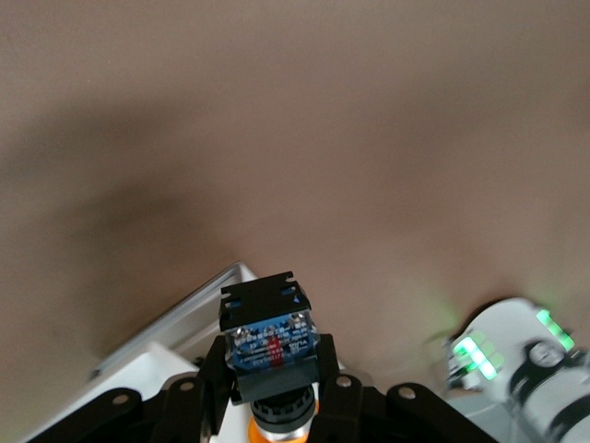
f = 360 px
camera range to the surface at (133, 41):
34.8 cm
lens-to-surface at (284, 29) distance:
36.9 cm
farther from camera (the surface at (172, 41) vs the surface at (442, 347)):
The surface at (442, 347)
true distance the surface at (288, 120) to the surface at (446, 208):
27.0 cm
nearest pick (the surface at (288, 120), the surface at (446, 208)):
The surface at (288, 120)
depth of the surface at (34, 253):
42.7 cm
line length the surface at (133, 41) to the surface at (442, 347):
68.5 cm
